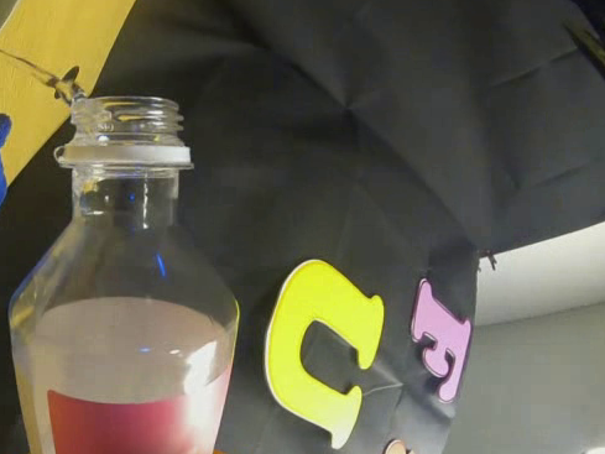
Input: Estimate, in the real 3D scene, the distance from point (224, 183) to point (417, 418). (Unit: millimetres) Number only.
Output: 843
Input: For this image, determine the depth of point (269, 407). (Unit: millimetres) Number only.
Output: 600
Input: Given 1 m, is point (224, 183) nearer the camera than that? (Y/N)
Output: Y
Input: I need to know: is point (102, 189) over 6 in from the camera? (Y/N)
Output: N
